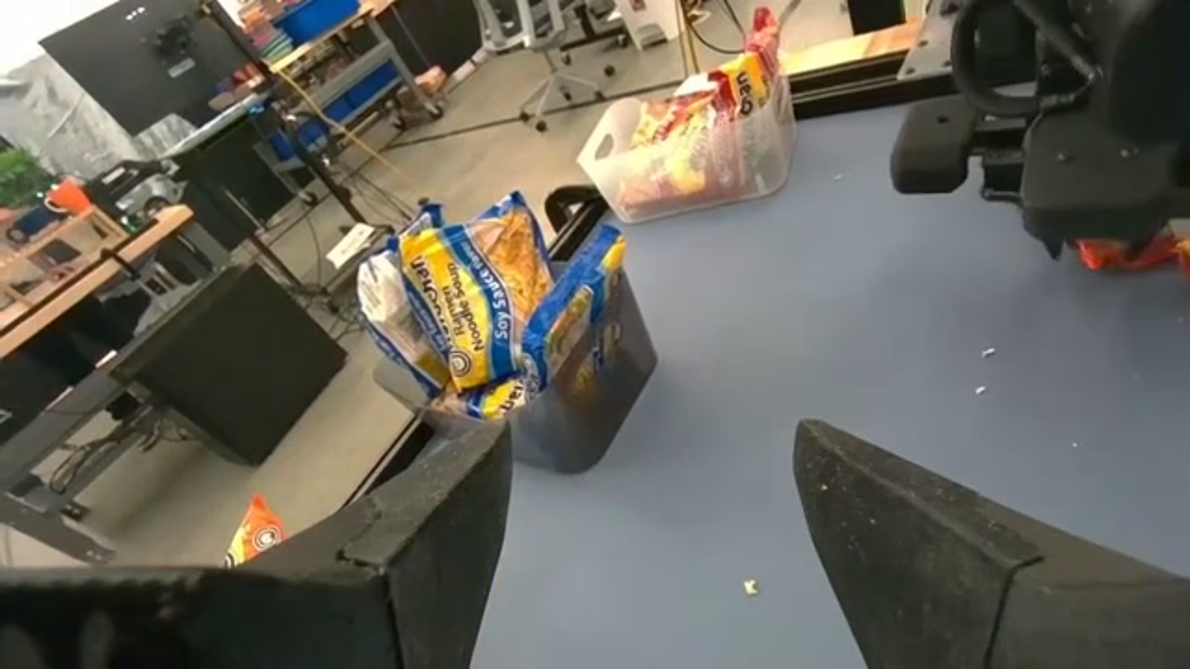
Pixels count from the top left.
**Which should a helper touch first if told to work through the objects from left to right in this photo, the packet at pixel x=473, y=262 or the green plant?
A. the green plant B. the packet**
A. the green plant

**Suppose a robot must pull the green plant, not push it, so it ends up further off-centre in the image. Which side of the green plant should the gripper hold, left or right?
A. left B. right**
A. left

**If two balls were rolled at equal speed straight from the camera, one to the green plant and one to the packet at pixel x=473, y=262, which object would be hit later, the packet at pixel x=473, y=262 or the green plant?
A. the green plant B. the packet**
A. the green plant

